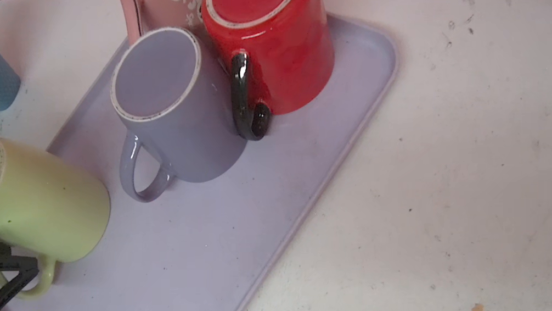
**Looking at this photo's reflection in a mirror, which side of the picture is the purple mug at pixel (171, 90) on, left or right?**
right

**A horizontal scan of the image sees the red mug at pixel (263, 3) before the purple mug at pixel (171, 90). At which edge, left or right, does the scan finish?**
left

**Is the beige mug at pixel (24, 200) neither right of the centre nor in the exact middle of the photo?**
yes

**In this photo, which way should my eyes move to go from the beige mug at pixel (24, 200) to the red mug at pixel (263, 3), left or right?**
right

